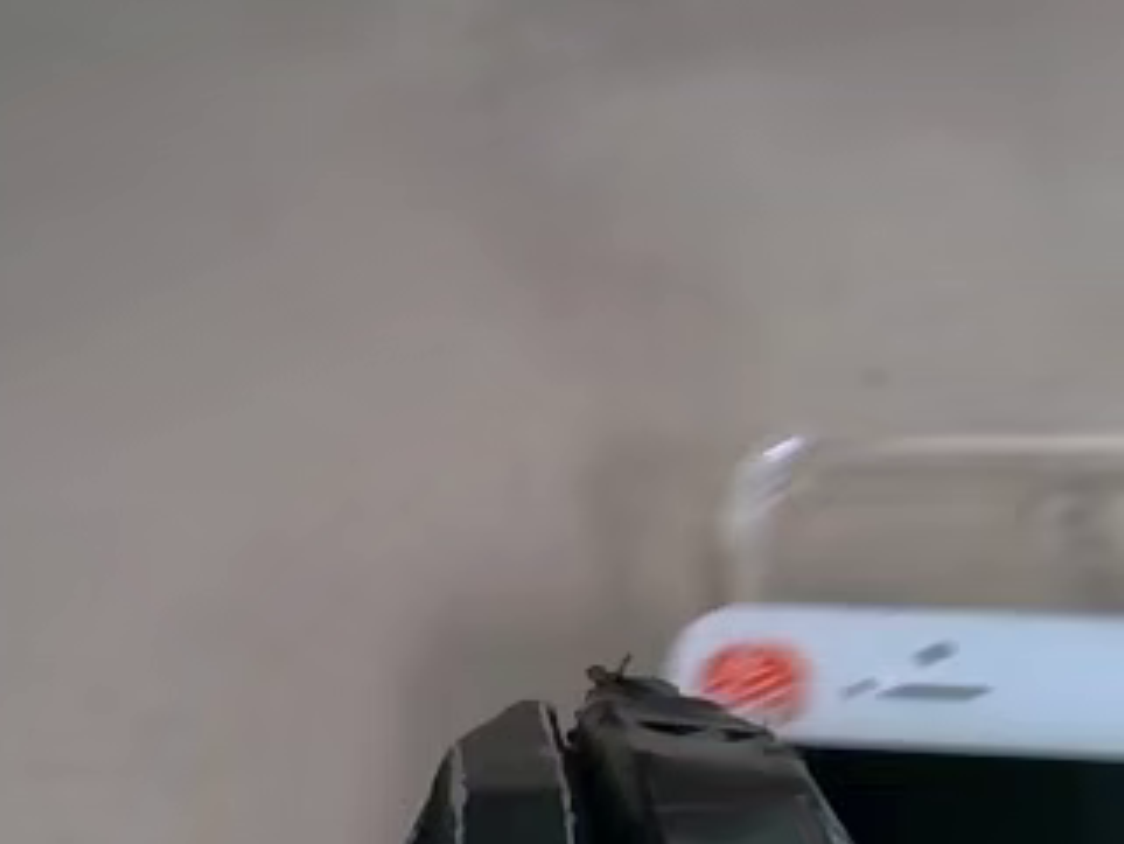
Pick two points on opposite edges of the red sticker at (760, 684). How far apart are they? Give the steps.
Real size ≈ 1.1 cm
Edges: (702, 684), (807, 684)
Size in pixels = 807 - 702 = 105 px
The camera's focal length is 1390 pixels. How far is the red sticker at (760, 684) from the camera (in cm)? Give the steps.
Distance from the camera = focal length * real size / size in pixels = 1390 * 1.1 / 105 = 14.6 cm
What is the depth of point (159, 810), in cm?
16.2
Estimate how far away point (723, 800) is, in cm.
7.3
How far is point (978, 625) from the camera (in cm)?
14.6
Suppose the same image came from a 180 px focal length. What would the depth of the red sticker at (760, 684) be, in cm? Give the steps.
Distance from the camera = focal length * real size / size in pixels = 180 * 1.1 / 105 = 1.9 cm
